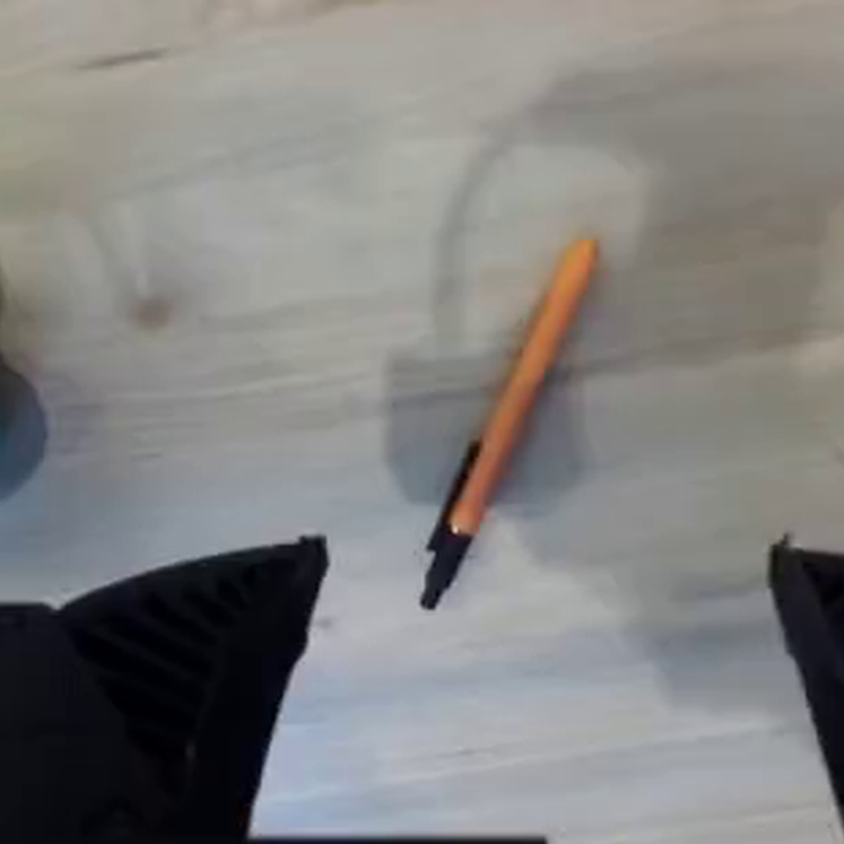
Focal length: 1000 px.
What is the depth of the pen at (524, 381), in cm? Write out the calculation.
True size ≈ 14.5 cm
Opposite edges: (420, 606), (590, 241)
Size in pixels = √((590 - 420)² + (606 - 241)²) = 403 px
Distance from the camera = focal length × true size / size in pixels = 1000 × 14.5 / 403 = 36.0 cm
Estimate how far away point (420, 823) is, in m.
0.397
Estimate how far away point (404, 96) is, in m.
0.334
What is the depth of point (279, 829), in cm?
40.0
